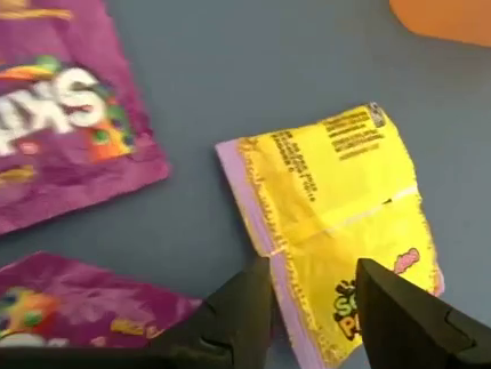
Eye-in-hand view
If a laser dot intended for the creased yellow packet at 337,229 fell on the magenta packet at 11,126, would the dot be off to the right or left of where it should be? left
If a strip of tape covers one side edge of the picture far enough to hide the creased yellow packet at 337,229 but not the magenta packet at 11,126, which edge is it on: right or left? right
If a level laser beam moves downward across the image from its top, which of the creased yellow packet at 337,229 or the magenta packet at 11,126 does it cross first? the magenta packet
